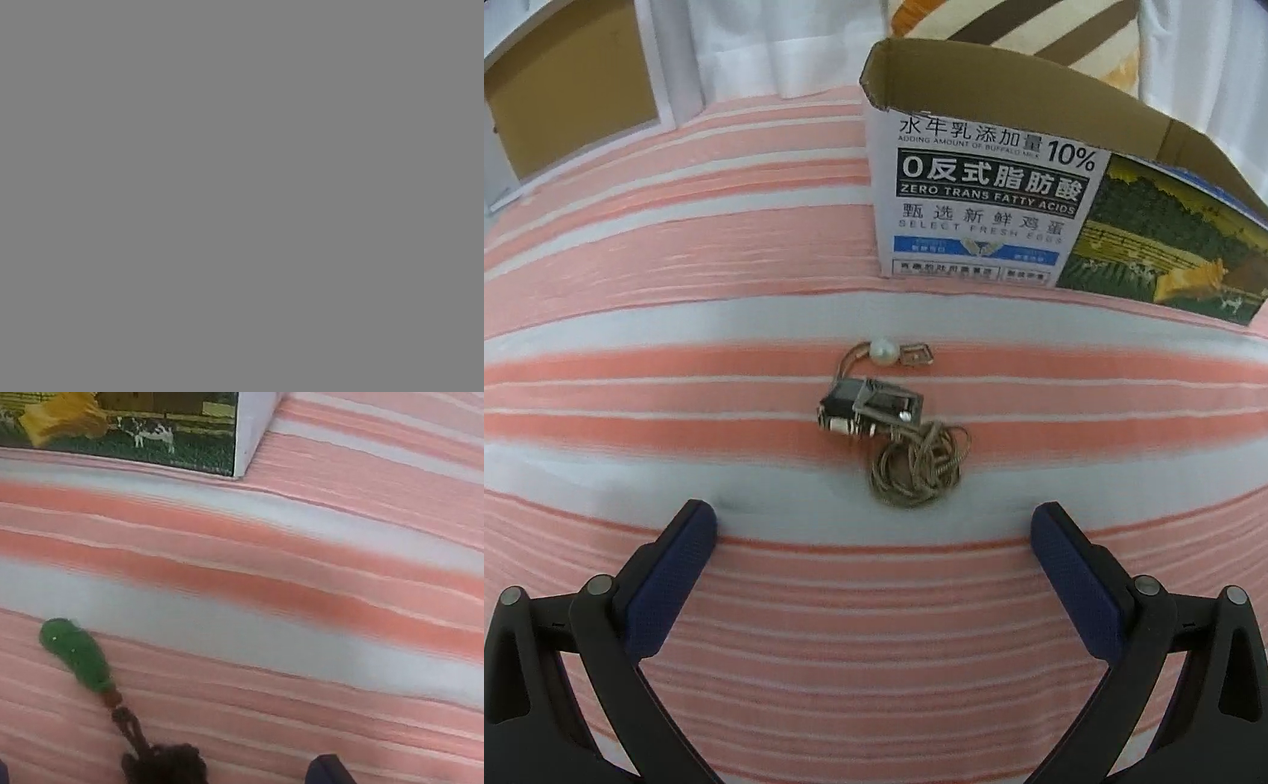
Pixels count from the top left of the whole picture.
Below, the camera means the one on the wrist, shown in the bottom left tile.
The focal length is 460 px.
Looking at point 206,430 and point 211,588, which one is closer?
point 211,588

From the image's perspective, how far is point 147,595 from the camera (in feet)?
0.531

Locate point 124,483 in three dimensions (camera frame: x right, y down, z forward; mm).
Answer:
(-55, -51, 212)

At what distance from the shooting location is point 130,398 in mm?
203

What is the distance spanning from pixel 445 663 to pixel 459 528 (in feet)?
0.329

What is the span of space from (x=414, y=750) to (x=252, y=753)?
0.168 ft

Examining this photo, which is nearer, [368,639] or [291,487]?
[368,639]

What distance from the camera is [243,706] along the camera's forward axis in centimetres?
13.3

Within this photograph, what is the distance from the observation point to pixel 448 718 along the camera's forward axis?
0.138 m

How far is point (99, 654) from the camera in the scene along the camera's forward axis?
137 millimetres

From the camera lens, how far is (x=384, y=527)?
0.700 ft

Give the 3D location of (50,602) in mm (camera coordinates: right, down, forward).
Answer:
(-68, 5, 154)

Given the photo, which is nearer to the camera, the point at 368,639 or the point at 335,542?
the point at 368,639

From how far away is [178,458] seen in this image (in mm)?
222

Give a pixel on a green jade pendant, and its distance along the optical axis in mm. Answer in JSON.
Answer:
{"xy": [78, 656], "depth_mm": 135}

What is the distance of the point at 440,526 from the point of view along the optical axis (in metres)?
0.223

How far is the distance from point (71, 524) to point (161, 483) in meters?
0.049

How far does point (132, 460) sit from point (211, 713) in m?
0.150
